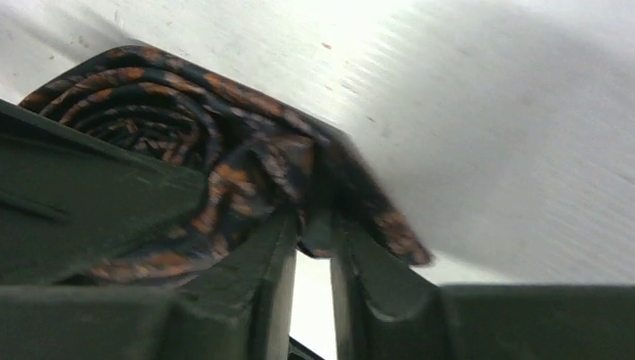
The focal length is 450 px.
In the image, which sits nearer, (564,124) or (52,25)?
(564,124)

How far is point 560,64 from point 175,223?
0.324ft

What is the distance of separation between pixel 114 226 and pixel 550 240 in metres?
0.11

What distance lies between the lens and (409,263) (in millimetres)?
145

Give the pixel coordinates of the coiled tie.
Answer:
(146, 109)

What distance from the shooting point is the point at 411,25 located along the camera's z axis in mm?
86

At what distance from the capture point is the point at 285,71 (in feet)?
0.38

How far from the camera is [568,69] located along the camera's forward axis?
7.6 cm

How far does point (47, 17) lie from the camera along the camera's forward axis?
16.1cm

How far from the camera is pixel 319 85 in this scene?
0.367 ft

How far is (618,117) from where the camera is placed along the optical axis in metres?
0.08

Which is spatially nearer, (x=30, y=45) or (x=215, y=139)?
(x=215, y=139)

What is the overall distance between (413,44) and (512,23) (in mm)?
20

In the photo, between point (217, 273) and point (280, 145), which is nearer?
point (217, 273)

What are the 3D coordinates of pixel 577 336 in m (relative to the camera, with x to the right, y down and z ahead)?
(0.019, 0.011, 0.032)

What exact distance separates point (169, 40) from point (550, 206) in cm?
11.4

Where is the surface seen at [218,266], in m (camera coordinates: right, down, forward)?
(-0.021, 0.018, 0.094)

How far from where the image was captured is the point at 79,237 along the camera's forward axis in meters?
0.11
